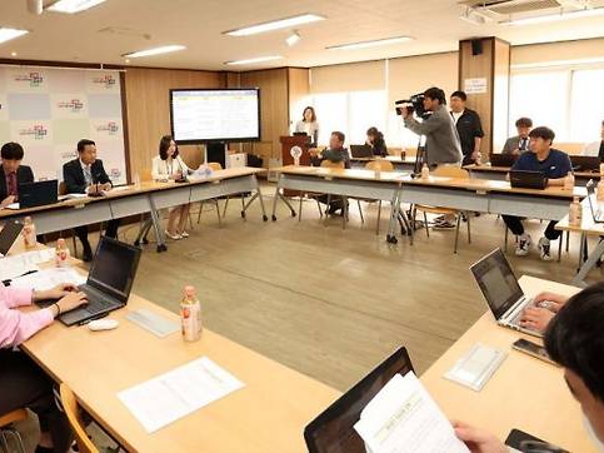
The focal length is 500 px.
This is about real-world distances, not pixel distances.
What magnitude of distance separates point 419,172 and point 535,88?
369 cm

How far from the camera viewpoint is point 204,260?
17.5 ft

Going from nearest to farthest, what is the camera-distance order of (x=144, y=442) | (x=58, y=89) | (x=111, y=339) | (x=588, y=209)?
(x=144, y=442)
(x=111, y=339)
(x=588, y=209)
(x=58, y=89)

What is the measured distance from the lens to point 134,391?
5.10ft

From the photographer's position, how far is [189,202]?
612 centimetres

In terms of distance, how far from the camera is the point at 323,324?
12.3 feet

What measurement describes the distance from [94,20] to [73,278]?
133 inches

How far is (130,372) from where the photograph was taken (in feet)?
5.49

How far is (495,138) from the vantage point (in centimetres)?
832

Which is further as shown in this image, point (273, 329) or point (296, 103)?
point (296, 103)

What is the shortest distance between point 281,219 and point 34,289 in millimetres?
4950

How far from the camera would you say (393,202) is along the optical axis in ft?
19.0

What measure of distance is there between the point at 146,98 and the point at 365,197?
5363 millimetres

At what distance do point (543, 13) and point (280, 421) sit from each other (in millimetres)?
5740

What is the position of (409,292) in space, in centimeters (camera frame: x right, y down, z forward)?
(93, 57, 437)

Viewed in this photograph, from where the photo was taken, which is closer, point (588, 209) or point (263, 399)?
point (263, 399)

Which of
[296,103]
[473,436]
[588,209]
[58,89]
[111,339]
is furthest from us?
[296,103]

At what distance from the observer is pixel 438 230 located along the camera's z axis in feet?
21.2

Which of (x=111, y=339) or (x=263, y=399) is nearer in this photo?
(x=263, y=399)

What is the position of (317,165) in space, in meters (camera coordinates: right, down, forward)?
(0.23, -0.96, 7.91)

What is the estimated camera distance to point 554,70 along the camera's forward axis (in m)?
8.03

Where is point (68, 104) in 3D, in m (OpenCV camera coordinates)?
(-3.89, -2.03, 8.12)

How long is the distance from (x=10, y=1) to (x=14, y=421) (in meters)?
3.44
